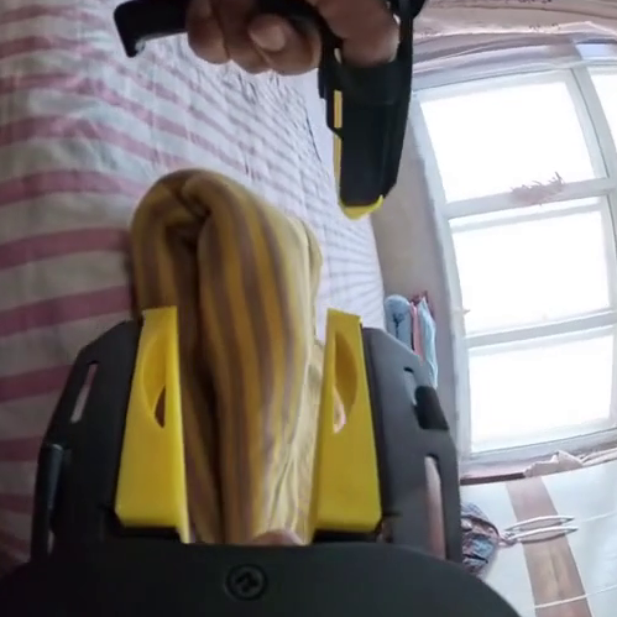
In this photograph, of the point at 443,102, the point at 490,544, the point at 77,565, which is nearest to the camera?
the point at 77,565

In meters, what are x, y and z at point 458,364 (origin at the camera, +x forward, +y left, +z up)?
(2.742, -1.248, -0.446)

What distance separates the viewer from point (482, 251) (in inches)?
106.78

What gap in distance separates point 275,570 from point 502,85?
3.558m

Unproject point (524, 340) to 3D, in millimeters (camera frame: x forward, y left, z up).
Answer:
(2656, -1840, -257)

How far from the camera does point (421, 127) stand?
8.437ft

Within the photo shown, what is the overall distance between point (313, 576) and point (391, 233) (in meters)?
2.807

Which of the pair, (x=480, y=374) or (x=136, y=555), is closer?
(x=136, y=555)

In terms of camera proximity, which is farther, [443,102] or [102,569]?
[443,102]

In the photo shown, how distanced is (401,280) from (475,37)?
2.136 m

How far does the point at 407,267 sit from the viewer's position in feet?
8.909

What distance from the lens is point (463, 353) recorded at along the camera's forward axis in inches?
107.87

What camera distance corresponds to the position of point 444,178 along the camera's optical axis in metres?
2.691

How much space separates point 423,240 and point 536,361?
1.416 m

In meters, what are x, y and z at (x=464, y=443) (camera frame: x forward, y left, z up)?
(2.760, -1.387, -1.142)

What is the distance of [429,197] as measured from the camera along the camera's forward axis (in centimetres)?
261.4

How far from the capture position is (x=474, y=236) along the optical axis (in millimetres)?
2718

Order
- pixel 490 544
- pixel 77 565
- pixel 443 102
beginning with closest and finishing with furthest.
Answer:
pixel 77 565
pixel 490 544
pixel 443 102

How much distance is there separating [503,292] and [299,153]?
2.425 meters

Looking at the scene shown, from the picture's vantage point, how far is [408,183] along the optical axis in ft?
8.581

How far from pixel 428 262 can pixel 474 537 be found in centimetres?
194.4

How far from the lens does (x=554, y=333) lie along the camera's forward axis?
2566mm
